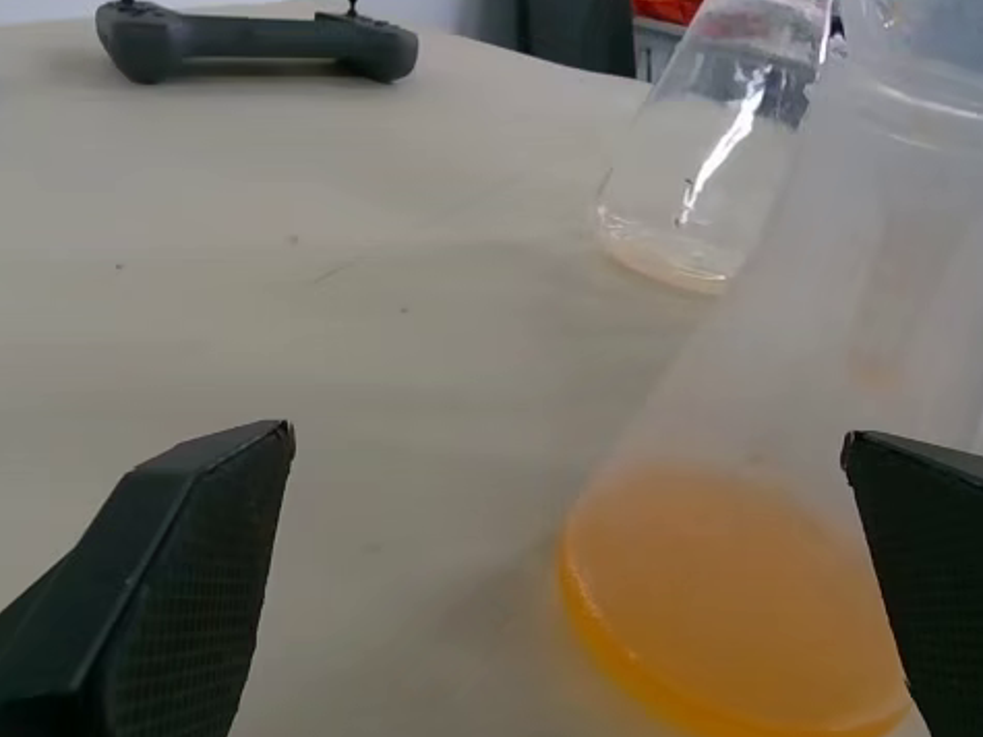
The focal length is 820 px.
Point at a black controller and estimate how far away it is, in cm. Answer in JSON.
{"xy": [147, 38], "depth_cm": 50.5}
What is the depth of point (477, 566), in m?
0.204
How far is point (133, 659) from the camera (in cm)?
6.0
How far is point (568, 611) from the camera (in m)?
0.194
